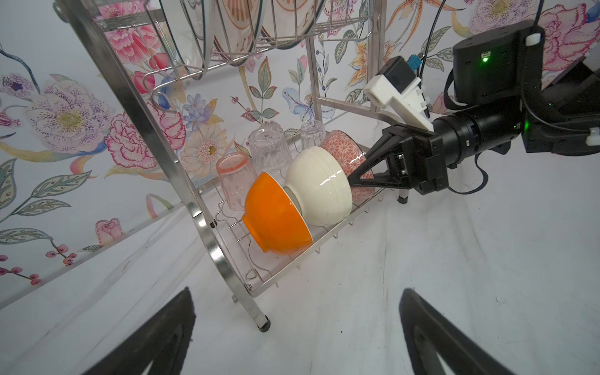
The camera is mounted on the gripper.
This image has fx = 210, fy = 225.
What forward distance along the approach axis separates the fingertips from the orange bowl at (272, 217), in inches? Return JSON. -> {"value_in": 5.7}
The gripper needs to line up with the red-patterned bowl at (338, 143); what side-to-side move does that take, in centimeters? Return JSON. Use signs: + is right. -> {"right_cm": 6.4}
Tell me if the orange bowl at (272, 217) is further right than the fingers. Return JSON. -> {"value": false}
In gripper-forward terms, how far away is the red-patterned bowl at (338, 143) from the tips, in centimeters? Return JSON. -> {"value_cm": 23.6}
